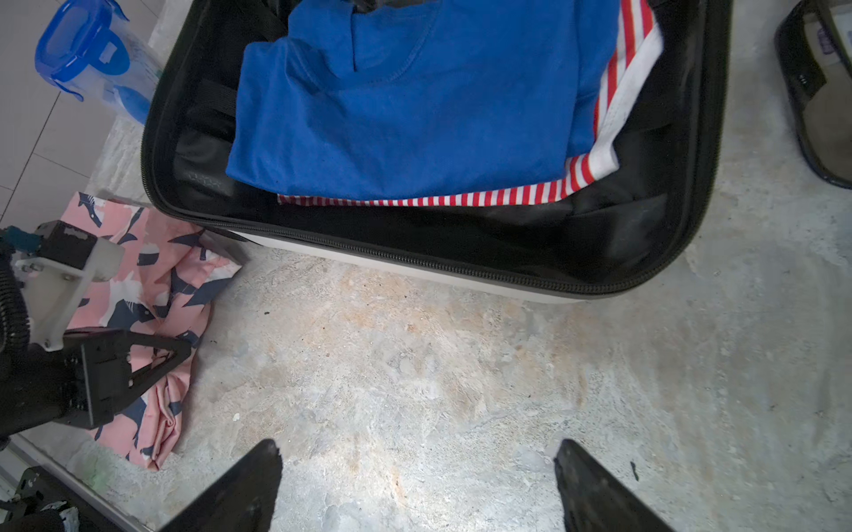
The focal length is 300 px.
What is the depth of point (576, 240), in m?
0.211
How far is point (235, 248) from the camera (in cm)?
35.9
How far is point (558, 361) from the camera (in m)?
0.237
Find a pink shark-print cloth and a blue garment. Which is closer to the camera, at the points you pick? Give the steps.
Pink shark-print cloth: at (173, 275), depth ≈ 34.2 cm
Blue garment: at (442, 96), depth ≈ 23.2 cm
Comparison: 23.2 < 34.2
Closer to the camera: blue garment
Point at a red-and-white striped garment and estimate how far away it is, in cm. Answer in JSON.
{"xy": [640, 37], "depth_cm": 18.7}
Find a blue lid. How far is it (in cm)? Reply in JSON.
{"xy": [84, 17], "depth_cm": 26.3}
